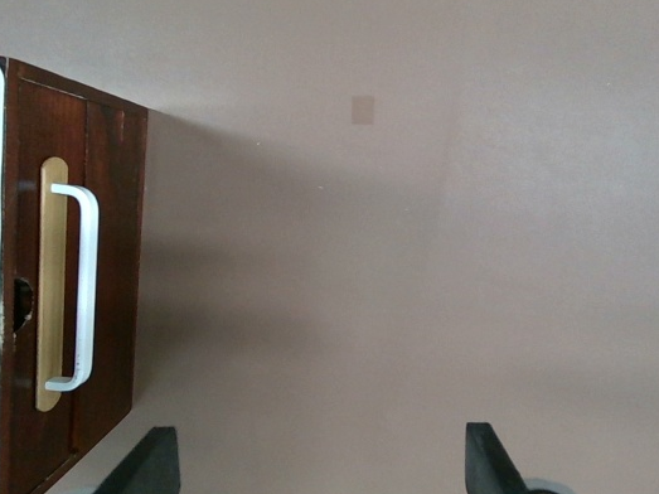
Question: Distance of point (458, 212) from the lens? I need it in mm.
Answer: Roughly 509 mm from the viewpoint.

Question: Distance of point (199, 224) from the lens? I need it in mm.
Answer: Roughly 535 mm from the viewpoint.

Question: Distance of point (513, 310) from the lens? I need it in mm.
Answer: Roughly 516 mm from the viewpoint.

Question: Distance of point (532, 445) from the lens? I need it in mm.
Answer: Roughly 531 mm from the viewpoint.

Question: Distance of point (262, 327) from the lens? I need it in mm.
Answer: Roughly 542 mm from the viewpoint.

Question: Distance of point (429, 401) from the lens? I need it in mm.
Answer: Roughly 535 mm from the viewpoint.

